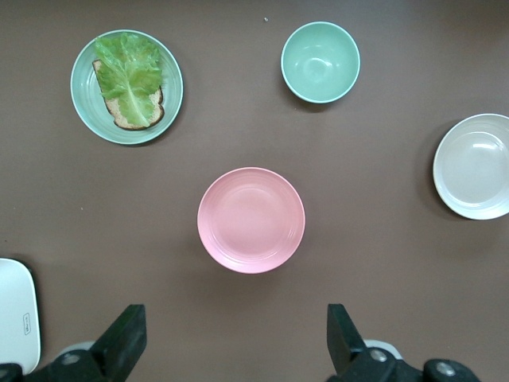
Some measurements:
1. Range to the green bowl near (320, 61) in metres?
~0.554 m
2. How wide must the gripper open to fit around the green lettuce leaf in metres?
~0.110 m
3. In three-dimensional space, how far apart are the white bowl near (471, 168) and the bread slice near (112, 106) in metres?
~0.672 m
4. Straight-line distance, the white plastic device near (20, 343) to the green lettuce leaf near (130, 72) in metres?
~0.521 m
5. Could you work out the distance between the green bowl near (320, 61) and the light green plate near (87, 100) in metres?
~0.430 m
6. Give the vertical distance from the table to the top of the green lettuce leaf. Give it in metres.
~0.056 m
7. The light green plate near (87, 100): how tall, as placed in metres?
~0.019 m
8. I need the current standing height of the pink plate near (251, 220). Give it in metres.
~0.022 m
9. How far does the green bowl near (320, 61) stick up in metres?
~0.036 m
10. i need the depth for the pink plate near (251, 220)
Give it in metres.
~0.590 m
